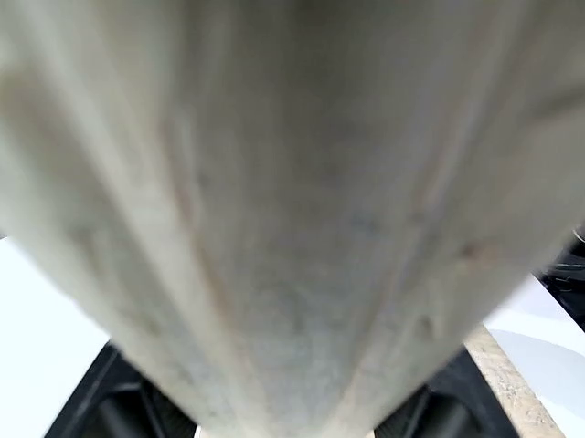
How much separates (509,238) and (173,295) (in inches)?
3.18

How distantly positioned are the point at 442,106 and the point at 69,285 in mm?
97

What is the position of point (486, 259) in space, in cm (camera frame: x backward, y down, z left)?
(-6.7, 0.5, -4.7)

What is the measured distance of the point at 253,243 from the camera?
65 mm

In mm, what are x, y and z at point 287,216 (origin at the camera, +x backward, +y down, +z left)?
(-65, -5, 1)

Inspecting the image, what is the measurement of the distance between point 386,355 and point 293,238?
3.7 cm

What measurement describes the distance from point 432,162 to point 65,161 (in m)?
0.087

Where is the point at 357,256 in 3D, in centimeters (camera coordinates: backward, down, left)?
(-6.4, 0.4, -1.5)

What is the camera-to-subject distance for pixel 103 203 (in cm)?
6.6

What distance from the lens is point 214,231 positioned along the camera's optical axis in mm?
65

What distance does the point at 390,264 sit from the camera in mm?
65

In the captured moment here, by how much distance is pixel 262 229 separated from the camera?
6.5 centimetres

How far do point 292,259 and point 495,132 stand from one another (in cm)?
5.7

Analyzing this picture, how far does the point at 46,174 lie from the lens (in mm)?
66

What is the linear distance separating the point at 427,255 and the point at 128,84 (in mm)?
82

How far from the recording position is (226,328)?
65mm

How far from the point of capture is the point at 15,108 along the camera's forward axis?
0.220ft

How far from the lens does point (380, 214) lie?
64 mm
